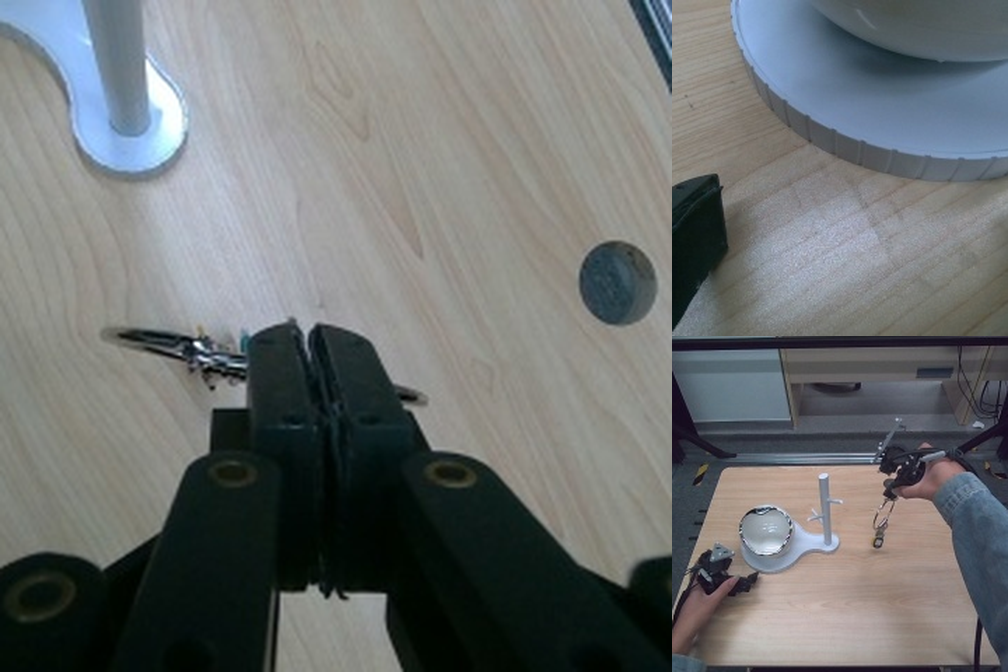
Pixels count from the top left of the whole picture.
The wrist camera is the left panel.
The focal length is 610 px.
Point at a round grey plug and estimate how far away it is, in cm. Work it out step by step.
Pixel: (620, 284)
Edges: (618, 242), (618, 323)
Size in the image = 323 - 242 = 81 px
True size ≈ 4.8 cm
Distance from the camera = focal length × true size / size in the image = 610 × 4.8 / 81 = 36.1 cm
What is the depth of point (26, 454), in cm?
30.2
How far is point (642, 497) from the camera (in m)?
0.348
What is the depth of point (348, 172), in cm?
33.2
